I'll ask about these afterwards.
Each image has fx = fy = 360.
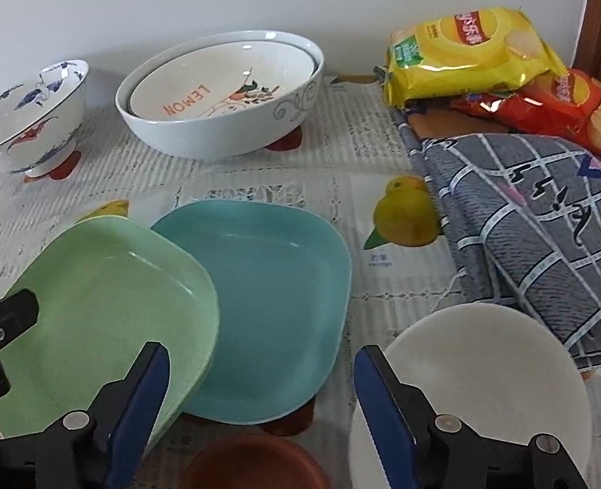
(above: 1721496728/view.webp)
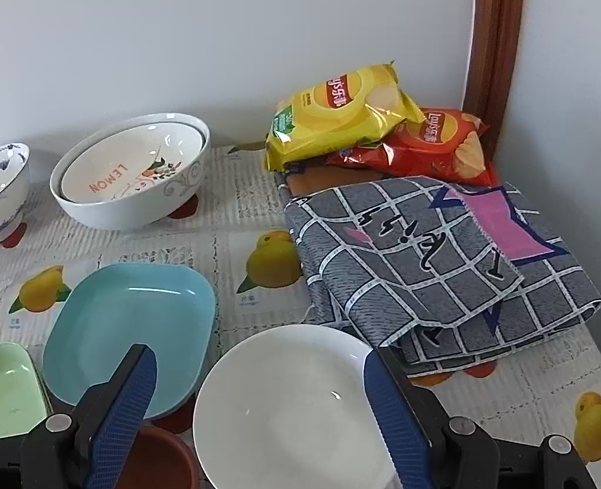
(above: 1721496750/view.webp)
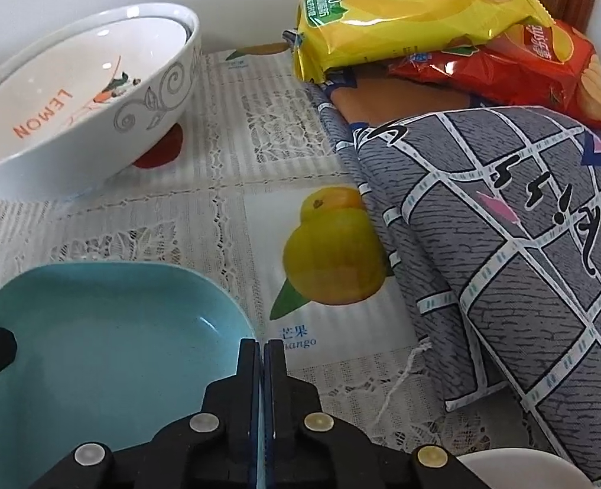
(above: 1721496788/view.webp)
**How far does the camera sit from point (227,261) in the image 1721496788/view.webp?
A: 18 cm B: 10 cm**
A

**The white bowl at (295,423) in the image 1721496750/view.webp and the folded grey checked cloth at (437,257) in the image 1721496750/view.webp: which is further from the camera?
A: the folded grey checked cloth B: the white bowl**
A

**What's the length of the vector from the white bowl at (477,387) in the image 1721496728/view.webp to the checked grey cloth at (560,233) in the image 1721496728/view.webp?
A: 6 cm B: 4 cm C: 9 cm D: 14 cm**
D

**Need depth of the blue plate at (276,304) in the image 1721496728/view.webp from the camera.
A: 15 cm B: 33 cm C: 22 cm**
C

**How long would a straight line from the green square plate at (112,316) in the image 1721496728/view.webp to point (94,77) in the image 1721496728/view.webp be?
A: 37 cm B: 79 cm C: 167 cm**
A

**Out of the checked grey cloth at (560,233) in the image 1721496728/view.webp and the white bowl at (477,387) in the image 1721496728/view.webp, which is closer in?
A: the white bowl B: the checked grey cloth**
A

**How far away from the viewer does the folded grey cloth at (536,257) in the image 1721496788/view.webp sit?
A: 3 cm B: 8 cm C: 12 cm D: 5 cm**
C

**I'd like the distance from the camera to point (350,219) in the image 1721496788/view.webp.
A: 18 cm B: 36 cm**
A

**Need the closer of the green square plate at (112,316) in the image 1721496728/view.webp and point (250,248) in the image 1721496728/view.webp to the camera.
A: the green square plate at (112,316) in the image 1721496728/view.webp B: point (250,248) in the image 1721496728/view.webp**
A

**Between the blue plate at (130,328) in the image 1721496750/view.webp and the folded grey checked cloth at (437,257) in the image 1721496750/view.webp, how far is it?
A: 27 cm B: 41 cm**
A

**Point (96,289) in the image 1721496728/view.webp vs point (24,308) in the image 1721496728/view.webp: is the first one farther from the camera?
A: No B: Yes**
B

